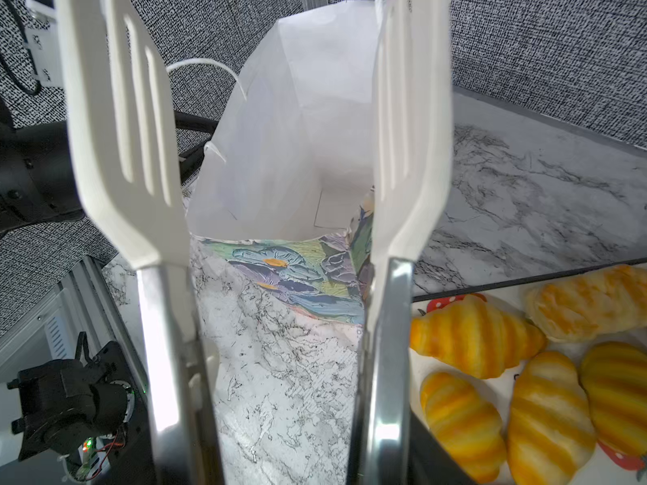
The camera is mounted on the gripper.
Operator: Along the viewing direction, how far away is pixel <88, 294> in centimetres? Round it. Reply in plain English.
Robot: Looks like 48 cm.
Operator: Depth to pixel <89, 411>, please. Measure in centimetres. Round it. Reply in plain English.
Robot: I'd estimate 30 cm.
Operator: Can you tell if pixel <111, 293> is closer to the camera than pixel <288, 107>?
Robot: No
Operator: Relative to the camera, is pixel <185, 94> nearer than pixel <227, 430>?
Robot: No
Operator: Measure the straight-line distance from pixel <89, 411> to pixel <223, 34>. Measure in centimetres. Round it. Reply in plain English.
Robot: That's roughly 63 cm.
